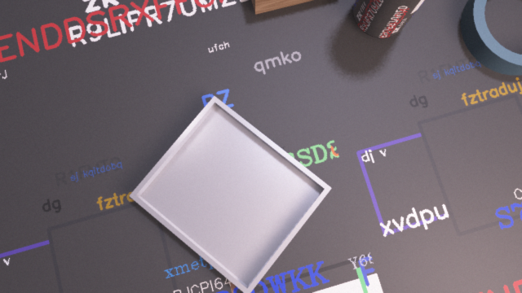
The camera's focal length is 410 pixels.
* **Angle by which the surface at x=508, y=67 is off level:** 90 deg
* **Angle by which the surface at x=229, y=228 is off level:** 0 deg
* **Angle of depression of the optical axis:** 81 deg
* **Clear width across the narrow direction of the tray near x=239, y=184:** 11 centimeters
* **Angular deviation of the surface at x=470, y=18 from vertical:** 2 deg
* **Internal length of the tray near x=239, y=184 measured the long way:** 12 centimeters
